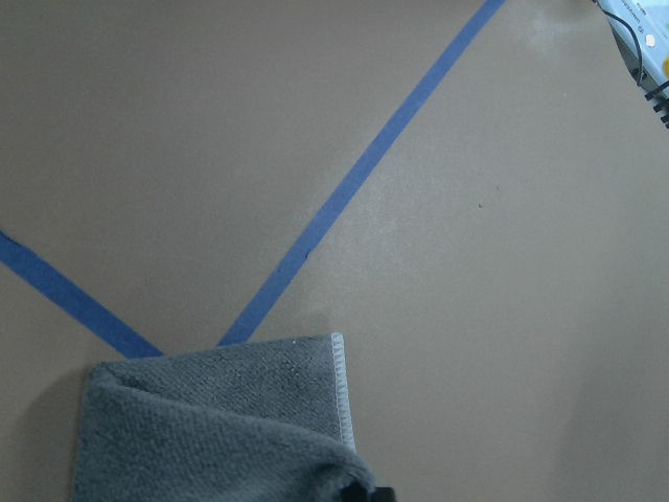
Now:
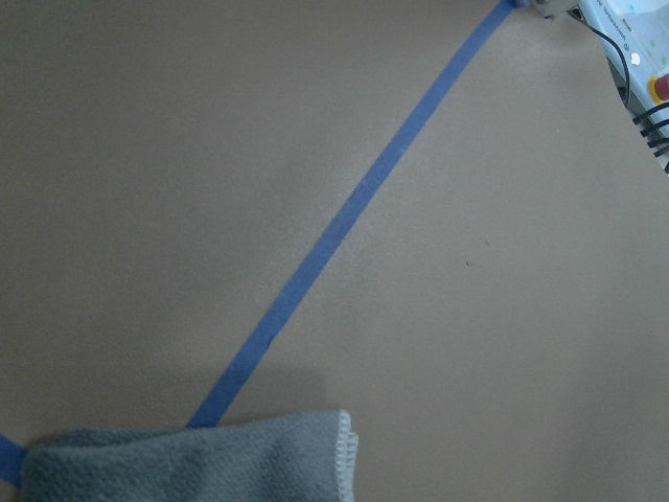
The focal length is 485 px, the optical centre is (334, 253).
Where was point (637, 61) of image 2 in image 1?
[652, 42]
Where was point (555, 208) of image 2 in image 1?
[563, 163]
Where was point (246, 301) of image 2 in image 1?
[285, 221]
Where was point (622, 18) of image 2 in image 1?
[637, 3]
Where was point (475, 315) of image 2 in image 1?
[487, 251]
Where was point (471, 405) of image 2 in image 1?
[485, 330]
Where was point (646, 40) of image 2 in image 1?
[661, 23]
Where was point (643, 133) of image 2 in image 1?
[656, 108]
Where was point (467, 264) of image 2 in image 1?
[480, 206]
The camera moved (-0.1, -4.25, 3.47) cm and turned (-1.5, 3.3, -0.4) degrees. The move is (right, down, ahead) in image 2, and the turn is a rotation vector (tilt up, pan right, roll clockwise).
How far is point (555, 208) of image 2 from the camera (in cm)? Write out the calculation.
Same point in image 1: (563, 163)
Lens distortion: small
Without the rotation = (563, 163) rotated by (1.5, -3.3, 0.4) degrees = (531, 154)
Shift in y = 154 - 208 = -54 px
Pixels from centre = 154 - 253 = -99 px
Depth = (focal length × move down - pixels from centre × move ahead) / shift = (485 × (-4.25) - (-99) × 3.47) / (-54) = (-2061.25 - (-343.53)) / (-54) = -1717.72 / (-54) = 31.8 cm
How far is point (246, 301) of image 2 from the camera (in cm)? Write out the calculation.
Same point in image 1: (285, 221)
Lens distortion: small
Without the rotation = (285, 221) rotated by (1.5, -3.3, 0.4) degrees = (257, 207)
Shift in y = 207 - 301 = -94 px
Pixels from centre = 207 - 253 = -46 px
Depth = (focal length × move down - pixels from centre × move ahead) / shift = (485 × (-4.25) - (-46) × 3.47) / (-94) = (-2061.25 - (-159.62)) / (-94) = -1901.63 / (-94) = 20.2 cm
